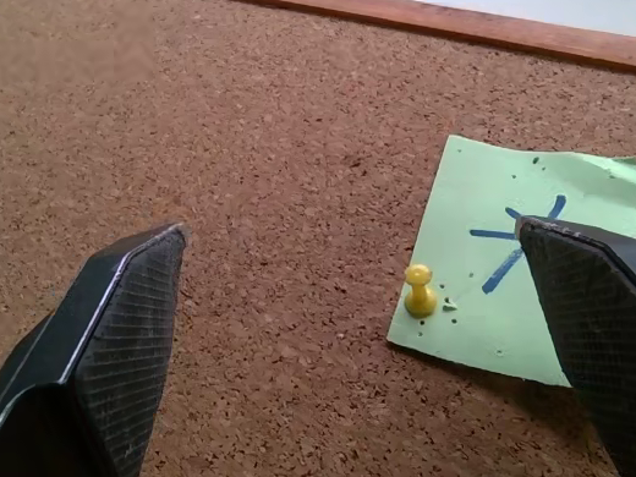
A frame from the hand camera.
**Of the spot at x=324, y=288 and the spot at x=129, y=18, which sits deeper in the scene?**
spot at x=129, y=18

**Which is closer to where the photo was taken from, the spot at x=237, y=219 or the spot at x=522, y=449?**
spot at x=522, y=449

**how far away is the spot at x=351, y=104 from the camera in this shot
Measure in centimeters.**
16.4

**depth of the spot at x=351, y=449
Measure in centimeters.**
10.1

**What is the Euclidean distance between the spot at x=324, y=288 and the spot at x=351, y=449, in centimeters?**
3.9

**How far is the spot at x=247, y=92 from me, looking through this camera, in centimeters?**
17.3

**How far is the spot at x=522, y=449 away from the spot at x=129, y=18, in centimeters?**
22.3

